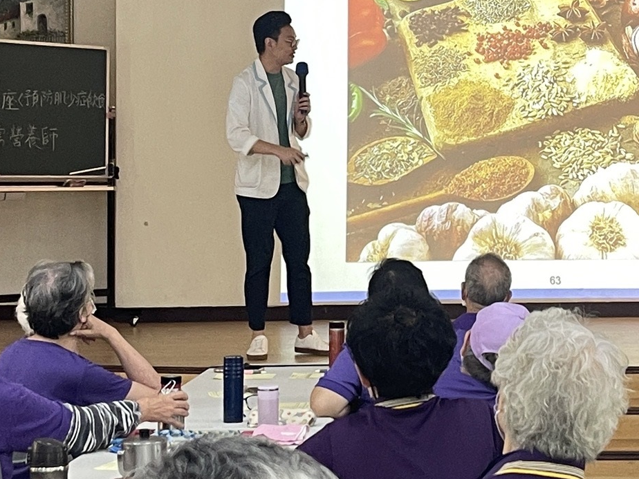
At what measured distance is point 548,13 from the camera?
8.19m

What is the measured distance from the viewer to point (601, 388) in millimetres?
1988

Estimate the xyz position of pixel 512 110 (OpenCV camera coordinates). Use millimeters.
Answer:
(1190, -801, 8232)

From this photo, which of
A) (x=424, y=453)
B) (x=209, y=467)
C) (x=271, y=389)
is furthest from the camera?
(x=271, y=389)

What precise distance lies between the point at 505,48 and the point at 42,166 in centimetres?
286

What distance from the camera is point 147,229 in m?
8.48

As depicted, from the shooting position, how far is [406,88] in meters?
8.31

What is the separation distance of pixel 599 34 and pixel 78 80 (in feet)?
10.4

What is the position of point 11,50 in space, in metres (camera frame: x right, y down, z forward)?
(-1.79, -1.11, 8.12)

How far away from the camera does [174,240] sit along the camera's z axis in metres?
8.47

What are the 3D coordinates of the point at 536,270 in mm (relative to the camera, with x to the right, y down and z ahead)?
(1343, 193, 8213)

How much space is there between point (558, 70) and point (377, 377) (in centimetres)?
607

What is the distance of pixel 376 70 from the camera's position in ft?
27.3

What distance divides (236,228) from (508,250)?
5.54 ft

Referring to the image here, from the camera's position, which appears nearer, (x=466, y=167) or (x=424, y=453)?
(x=424, y=453)

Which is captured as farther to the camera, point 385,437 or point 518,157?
point 518,157

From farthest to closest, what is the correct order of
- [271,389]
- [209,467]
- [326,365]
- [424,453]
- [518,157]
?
1. [518,157]
2. [326,365]
3. [271,389]
4. [424,453]
5. [209,467]

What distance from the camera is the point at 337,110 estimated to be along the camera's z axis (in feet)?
27.4

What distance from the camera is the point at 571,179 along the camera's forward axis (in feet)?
26.8

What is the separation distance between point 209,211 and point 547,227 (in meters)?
2.09

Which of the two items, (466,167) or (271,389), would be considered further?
(466,167)

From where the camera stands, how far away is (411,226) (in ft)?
27.3

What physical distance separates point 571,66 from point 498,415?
632 centimetres
